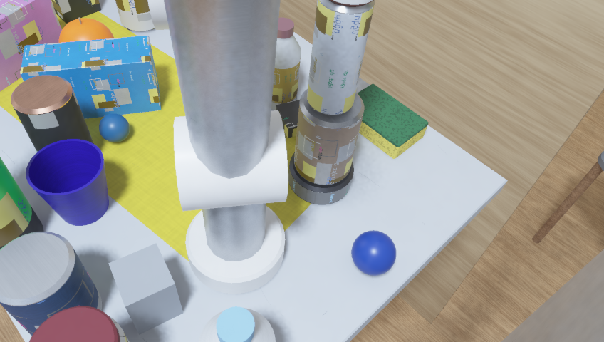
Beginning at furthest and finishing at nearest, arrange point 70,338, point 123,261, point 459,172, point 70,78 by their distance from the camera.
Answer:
point 459,172, point 70,78, point 123,261, point 70,338

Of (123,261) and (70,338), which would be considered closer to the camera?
(70,338)

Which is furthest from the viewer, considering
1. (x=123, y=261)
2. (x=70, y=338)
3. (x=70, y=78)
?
(x=70, y=78)

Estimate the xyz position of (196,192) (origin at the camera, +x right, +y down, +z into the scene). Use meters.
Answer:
(-0.090, 0.018, 0.413)

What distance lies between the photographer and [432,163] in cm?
69.5

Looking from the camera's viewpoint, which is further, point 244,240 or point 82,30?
point 82,30

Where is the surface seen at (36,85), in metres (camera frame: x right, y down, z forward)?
(-0.308, -0.100, 0.561)

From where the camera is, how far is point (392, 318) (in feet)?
4.97

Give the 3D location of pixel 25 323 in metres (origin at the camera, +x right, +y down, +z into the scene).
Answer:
(-0.257, 0.142, 0.449)

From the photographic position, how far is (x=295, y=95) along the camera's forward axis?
734 mm

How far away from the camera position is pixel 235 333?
0.38m

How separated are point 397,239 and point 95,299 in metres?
0.35

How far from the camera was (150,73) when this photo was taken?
665 millimetres

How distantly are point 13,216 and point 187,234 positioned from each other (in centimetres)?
18.1

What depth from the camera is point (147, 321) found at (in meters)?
0.50

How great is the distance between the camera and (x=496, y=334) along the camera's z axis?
1.51 m

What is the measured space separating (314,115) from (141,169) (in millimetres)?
264

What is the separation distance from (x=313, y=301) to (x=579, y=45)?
0.58 meters

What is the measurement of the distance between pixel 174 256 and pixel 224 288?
0.265 feet

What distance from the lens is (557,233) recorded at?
1766mm

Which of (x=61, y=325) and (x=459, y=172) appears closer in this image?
(x=61, y=325)

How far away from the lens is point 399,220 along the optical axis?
628 mm

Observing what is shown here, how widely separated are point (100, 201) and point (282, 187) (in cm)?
26.7
